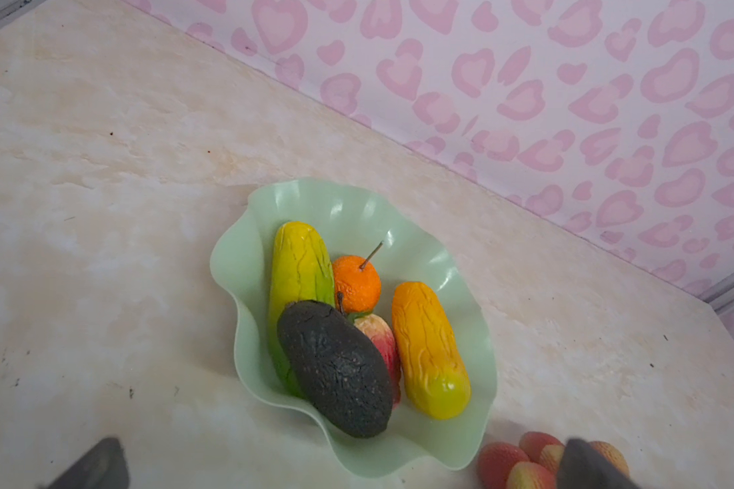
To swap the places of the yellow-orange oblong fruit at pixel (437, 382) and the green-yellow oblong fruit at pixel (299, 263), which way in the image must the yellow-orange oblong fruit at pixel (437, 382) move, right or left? Left.
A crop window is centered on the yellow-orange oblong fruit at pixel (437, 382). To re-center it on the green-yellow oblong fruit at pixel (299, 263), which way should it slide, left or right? Left.
